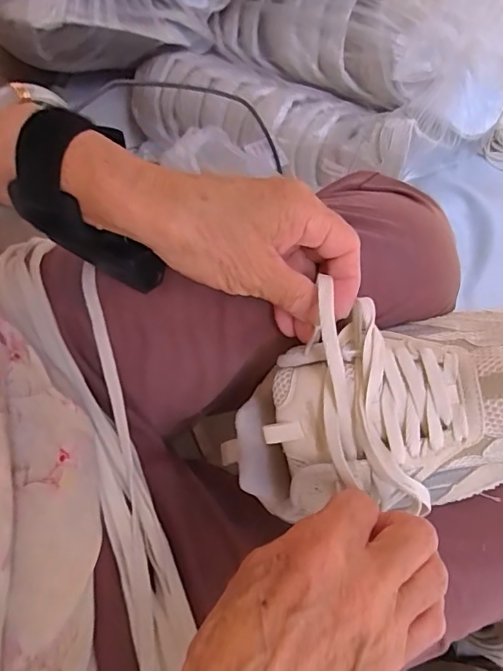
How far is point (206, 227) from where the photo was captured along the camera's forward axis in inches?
9.76

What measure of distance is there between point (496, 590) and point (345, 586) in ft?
0.499

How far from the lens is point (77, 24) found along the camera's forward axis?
2.098 ft

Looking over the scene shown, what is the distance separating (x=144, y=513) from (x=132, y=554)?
0.081 feet

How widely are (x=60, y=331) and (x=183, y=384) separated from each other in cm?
8.3

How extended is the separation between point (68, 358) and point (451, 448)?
9.63 inches

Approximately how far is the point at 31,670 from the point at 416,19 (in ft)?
2.265

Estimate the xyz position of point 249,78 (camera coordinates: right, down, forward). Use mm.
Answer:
(10, -329, 672)

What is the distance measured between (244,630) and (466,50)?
1.975ft

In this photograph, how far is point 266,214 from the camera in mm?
252

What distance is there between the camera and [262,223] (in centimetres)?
25.3

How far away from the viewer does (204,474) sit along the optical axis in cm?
39.5

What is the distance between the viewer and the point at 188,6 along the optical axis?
0.691 m

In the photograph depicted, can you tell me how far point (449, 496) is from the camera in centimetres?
29.3

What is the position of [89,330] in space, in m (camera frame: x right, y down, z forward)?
(-0.097, -0.003, 0.356)

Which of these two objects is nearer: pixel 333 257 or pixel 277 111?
pixel 333 257

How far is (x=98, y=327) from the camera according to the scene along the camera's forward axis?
354 mm

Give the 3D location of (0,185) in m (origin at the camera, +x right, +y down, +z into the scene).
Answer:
(-0.114, -0.071, 0.274)

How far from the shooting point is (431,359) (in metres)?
0.272
